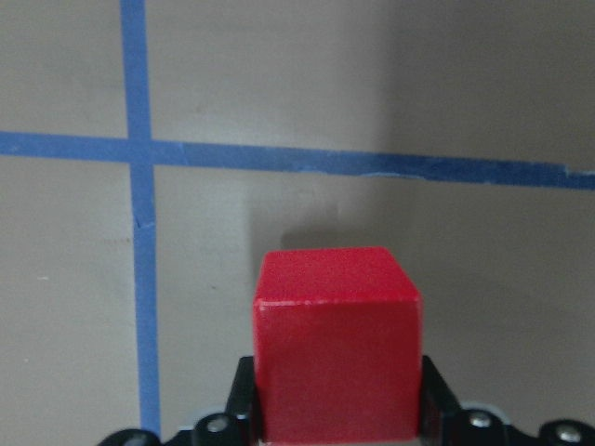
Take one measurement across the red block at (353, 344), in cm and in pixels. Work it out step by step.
Actual size: about 5.0 cm
Edges: (255, 348), (420, 342)
Size in the image = sqrt((420 - 255)^2 + (348 - 342)^2) = 165 px
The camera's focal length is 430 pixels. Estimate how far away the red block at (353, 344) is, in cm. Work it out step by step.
Distance = focal length * actual size / size in the image = 430 * 5.0 / 165 = 13.0 cm
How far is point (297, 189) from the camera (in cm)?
18.4
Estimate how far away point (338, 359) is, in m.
0.130
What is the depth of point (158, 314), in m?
0.200
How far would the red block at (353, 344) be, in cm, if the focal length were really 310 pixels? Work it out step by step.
Distance = focal length * actual size / size in the image = 310 * 5.0 / 165 = 9.4 cm
